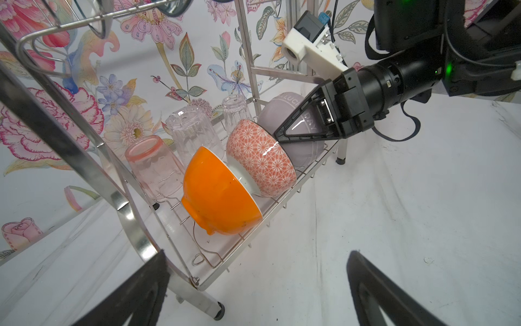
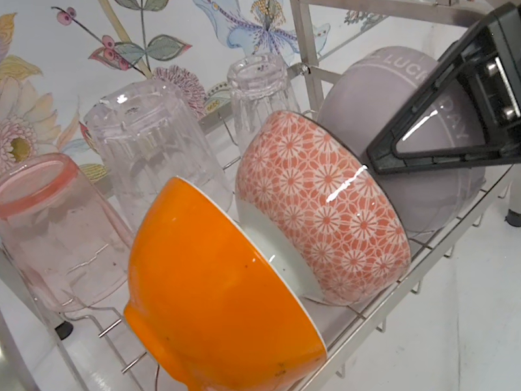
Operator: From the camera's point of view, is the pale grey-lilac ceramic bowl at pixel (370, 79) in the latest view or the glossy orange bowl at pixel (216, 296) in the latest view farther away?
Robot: the pale grey-lilac ceramic bowl
